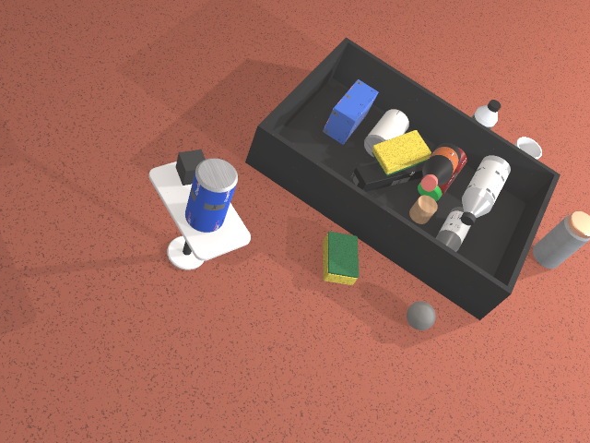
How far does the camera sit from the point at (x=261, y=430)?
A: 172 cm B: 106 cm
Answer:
B: 106 cm
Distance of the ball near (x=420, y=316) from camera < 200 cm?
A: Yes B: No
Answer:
A: Yes
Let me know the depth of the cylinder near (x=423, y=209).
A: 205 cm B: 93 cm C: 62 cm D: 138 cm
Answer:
D: 138 cm
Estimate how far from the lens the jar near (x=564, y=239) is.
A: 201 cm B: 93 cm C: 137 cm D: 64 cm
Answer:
C: 137 cm
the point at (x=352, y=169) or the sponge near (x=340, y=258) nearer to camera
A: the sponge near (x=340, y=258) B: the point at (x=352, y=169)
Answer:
A: the sponge near (x=340, y=258)
